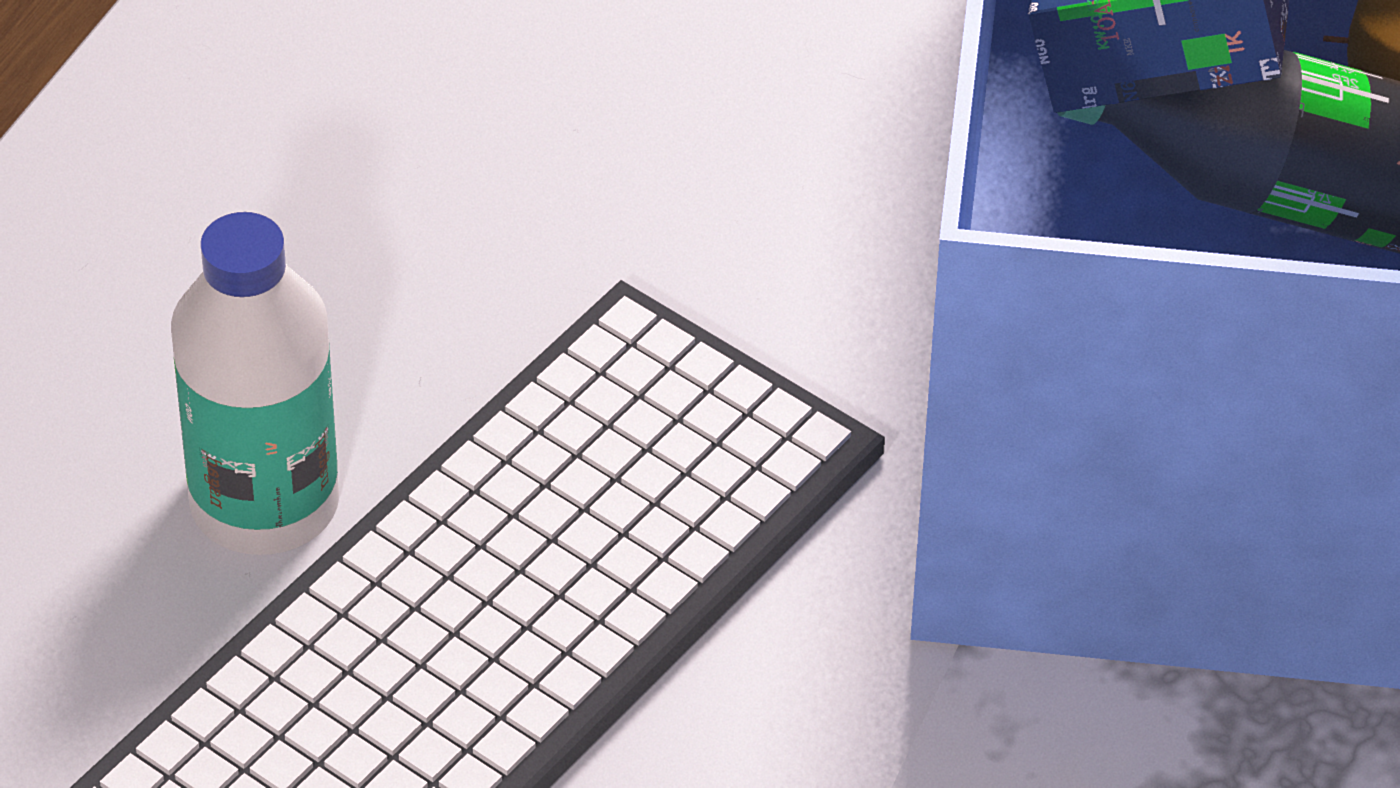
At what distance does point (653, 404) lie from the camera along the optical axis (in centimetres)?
187.0

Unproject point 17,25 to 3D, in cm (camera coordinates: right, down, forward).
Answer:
(-40.8, -22.0, 290.4)

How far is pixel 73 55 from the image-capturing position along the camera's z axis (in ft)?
6.593

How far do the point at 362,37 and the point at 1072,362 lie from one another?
45.0 cm

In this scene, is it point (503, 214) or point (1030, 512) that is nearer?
point (1030, 512)

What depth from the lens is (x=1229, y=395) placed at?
66.48 inches

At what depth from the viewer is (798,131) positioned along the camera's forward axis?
1986 mm

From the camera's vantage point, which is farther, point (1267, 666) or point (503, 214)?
point (503, 214)

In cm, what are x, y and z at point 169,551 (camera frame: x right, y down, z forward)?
(-20.1, 6.0, 183.8)

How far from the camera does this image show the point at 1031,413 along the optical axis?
170.8 centimetres

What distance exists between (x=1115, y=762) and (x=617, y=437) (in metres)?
0.232

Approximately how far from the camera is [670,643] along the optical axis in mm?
1795

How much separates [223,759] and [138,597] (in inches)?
3.83

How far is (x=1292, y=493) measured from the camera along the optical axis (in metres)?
1.724

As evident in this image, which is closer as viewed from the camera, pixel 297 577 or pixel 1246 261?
pixel 1246 261

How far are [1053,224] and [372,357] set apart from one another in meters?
0.279

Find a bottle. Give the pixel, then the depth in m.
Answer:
(255, 393), 1.767 m

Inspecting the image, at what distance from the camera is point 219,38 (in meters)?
2.017
